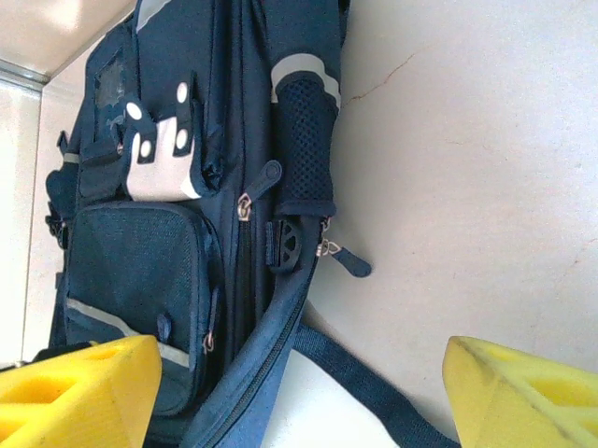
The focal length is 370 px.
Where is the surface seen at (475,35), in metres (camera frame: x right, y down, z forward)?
(0.105, -0.112, 0.214)

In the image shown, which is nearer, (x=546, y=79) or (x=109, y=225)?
(x=546, y=79)

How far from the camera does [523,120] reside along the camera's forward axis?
19.5 cm

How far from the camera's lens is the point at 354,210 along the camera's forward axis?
253mm

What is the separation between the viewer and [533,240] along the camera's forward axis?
0.613 feet

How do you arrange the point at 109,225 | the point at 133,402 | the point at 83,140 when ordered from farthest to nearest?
the point at 83,140, the point at 109,225, the point at 133,402

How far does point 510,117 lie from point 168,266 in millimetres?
225

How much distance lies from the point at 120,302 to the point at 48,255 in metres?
0.423

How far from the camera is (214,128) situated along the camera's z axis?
0.226 metres

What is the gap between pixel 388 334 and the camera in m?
0.230

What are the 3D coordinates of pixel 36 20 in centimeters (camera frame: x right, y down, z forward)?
(-40.1, -31.4, 56.0)

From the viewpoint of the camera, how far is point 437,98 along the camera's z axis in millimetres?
224

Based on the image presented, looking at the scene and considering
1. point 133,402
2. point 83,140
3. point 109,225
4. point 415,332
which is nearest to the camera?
point 133,402

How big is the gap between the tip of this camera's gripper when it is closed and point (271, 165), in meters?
0.123

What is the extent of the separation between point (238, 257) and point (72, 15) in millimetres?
560

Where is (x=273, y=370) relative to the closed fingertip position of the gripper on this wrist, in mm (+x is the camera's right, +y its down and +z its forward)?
(-16, 53, 123)

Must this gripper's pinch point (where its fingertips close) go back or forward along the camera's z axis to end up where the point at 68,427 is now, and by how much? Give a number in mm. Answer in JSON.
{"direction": "back", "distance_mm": 35}

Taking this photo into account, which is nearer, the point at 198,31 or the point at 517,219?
the point at 517,219

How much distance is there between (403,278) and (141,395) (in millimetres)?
175

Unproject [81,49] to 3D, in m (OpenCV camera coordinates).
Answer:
(-0.359, -0.292, 0.605)

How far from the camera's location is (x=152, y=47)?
0.962 ft

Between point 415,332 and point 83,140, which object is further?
point 83,140

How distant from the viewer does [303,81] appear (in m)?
0.199

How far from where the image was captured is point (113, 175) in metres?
0.324

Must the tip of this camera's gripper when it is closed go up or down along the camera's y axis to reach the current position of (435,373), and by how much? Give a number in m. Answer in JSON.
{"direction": "down", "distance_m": 0.053}

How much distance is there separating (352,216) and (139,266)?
0.159 m

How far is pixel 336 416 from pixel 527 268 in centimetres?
15.3
